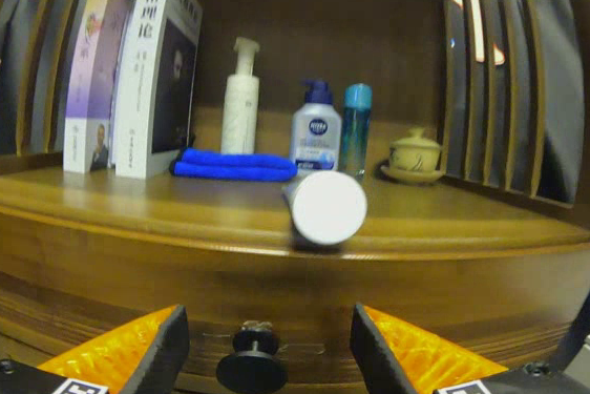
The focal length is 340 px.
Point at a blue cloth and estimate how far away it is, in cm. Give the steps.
Pixel: (213, 165)
Edges: (175, 161), (296, 171)
Size in the image = √((296 - 175)² + (171 - 161)²) = 121 px
Physical size ≈ 13.4 cm
Distance = focal length · physical size / size in the image = 340 · 13.4 / 121 = 37.7 cm
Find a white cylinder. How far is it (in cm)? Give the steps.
Pixel: (325, 197)
Edges: (292, 217), (364, 196)
Size in the image = √((364 - 292)² + (217 - 196)²) = 75 px
Physical size ≈ 3.8 cm
Distance = focal length · physical size / size in the image = 340 · 3.8 / 75 = 17.2 cm
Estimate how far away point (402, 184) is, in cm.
44.7
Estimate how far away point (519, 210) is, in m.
0.283
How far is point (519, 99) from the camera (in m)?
0.319
